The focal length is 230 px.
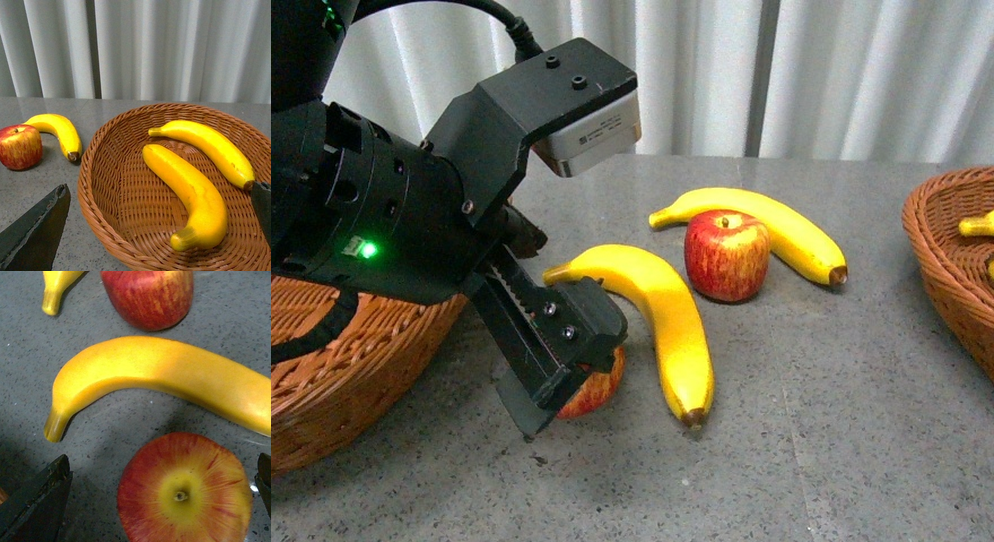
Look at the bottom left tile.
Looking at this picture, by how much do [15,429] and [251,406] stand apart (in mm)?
201

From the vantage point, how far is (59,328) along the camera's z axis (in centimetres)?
23.7

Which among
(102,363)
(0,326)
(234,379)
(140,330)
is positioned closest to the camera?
(234,379)

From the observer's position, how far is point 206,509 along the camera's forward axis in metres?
0.097

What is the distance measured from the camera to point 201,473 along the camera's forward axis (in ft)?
0.334

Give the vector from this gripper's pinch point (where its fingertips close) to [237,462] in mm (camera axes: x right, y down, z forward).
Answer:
(38, 3, 4)

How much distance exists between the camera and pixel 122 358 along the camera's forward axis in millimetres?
165

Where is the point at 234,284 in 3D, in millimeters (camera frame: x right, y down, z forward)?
(88, -108, 198)

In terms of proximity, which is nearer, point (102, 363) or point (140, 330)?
point (102, 363)

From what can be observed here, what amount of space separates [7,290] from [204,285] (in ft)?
0.765

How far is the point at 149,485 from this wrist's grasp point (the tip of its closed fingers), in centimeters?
1.6

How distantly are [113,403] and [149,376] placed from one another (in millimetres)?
51

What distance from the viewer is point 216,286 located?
202 millimetres

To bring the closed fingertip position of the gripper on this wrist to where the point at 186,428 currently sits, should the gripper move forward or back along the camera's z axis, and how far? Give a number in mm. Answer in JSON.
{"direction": "forward", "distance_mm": 73}

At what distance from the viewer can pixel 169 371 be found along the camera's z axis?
153 mm

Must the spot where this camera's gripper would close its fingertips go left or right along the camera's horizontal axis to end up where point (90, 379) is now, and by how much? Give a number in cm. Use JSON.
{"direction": "left", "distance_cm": 4.4}

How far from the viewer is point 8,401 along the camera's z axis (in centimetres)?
22.4

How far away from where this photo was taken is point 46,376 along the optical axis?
222 millimetres

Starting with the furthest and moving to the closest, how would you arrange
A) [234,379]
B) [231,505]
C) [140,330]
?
1. [140,330]
2. [234,379]
3. [231,505]

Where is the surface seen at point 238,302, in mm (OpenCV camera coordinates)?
(89, -89, 191)

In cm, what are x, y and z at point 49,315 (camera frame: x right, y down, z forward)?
(-9.3, -9.8, 24.5)

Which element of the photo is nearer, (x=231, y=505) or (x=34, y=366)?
(x=231, y=505)

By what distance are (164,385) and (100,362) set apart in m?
0.052

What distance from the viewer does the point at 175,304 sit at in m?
0.168

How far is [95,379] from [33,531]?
0.383ft

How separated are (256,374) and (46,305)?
0.673 feet
